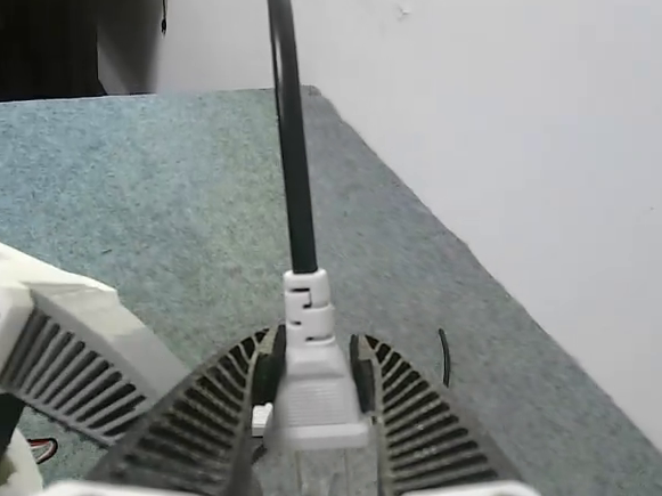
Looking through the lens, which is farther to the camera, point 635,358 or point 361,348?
point 635,358

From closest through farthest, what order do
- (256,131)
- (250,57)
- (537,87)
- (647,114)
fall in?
(647,114) < (537,87) < (256,131) < (250,57)

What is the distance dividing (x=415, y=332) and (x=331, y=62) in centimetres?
46.5

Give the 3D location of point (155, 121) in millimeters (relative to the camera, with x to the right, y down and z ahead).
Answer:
(-214, -155, 638)

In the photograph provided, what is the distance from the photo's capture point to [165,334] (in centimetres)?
44.4

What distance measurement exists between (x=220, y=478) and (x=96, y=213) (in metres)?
0.491

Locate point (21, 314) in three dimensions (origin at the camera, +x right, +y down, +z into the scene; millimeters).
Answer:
(-61, 13, 104)

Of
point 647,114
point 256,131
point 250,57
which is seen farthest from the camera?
point 250,57

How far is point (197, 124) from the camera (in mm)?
657

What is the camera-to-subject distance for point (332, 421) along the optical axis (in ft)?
0.390

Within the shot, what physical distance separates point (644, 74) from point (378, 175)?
330mm

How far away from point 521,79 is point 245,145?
33.6 cm

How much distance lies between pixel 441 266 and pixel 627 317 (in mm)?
198

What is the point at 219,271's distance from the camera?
504 millimetres

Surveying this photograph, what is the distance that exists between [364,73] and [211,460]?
2.353 feet

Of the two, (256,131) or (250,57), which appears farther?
(250,57)

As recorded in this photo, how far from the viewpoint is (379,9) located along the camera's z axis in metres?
0.691

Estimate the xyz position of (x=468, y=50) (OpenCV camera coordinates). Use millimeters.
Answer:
(161, -231, 595)

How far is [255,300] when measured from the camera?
49.2 cm

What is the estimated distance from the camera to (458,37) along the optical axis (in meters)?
0.603

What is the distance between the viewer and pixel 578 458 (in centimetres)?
46.8

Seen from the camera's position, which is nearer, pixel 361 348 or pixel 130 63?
pixel 361 348

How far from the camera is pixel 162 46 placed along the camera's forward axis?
1282 millimetres
